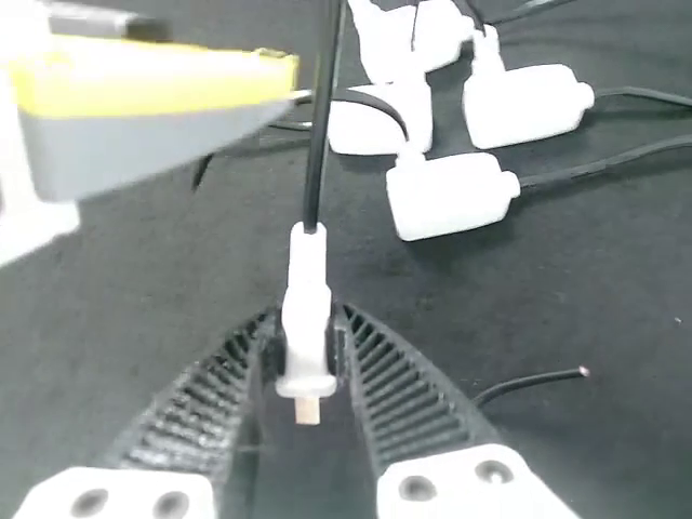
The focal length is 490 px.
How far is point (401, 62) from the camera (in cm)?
25.2
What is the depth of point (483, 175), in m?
0.21
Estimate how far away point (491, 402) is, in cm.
19.5
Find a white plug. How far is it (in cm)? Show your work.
Position in the image: (455, 194)
Opposite edges: (390, 201), (515, 176)
Size in the image = √((515 - 390)² + (201 - 176)²) = 127 px
True size ≈ 5.6 cm
Depth = focal length × true size / size in the image = 490 × 5.6 / 127 = 21.6 cm
